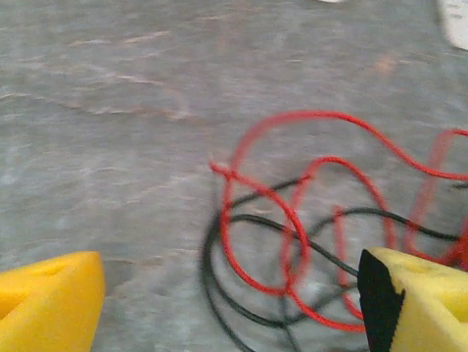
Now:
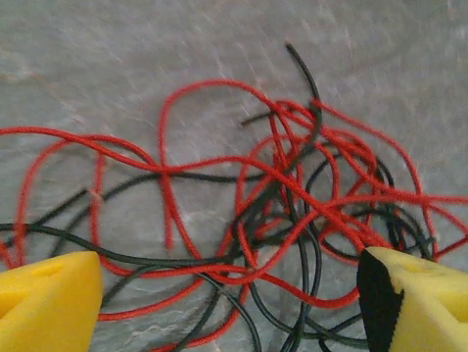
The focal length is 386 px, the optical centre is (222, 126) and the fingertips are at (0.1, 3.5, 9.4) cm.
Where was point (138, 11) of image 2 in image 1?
[289, 71]
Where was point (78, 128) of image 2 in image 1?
[224, 176]
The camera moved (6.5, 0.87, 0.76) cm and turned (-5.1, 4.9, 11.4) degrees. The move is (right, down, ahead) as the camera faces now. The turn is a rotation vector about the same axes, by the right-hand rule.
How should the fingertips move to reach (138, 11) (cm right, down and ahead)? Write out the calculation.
Same point in image 1: (289, 71)
Lens distortion: small
With the camera's turn undone = (289, 71) rotated by (5.1, -4.9, -11.4) degrees = (241, 27)
Parallax in x = 241 − 138 = 103 px
Pixels from centre = 241 − 222 = 19 px
Depth = (focal length × move right − pixels from centre × move ahead) ÷ parallax = (386 × 6.5 − 19 × 0.76) ÷ 103 = (2509 − 14.44) ÷ 103 = 2494.56 ÷ 103 = 24.2 cm
Right of the camera = (x − centre x) × depth ÷ focal length = (138 − 222) × 24.2 ÷ 386 = -5.3 cm
Down from the camera = (y − centre y) × depth ÷ focal length = (11 − 126) × 24.2 ÷ 386 = -7.2 cm
Offset = (right, down, depth) − fingertips = (-5.3, -7.2, 24.2) − (0.1, 3.5, 9.4) = (-5.4, -10.7, 14.8) cm
Is that point where the fingertips would close? no
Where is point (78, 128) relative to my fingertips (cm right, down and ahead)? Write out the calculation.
Same point in image 1: (224, 176)
Lens distortion: small
With the camera's turn undone = (224, 176) rotated by (5.1, -4.9, -11.4) degrees = (198, 144)
Parallax in x = 198 − 78 = 120 px
Pixels from centre = 198 − 222 = -24 px
Depth = (focal length × move right − pixels from centre × move ahead) ÷ parallax = (386 × 6.5 − (-24) × 0.76) ÷ 120 = (2509 − (-18.24)) ÷ 120 = 2527.24 ÷ 120 = 21.1 cm
Right of the camera = (x − centre x) × depth ÷ focal length = (78 − 222) × 21.1 ÷ 386 = -7.9 cm
Down from the camera = (y − centre y) × depth ÷ focal length = (128 − 126) × 21.1 ÷ 386 = 0.1 cm
Offset = (right, down, depth) − fingertips = (-7.9, 0.1, 21.1) − (0.1, 3.5, 9.4) = (-8.0, -3.4, 11.7) cm
Is that point where the fingertips would close? no
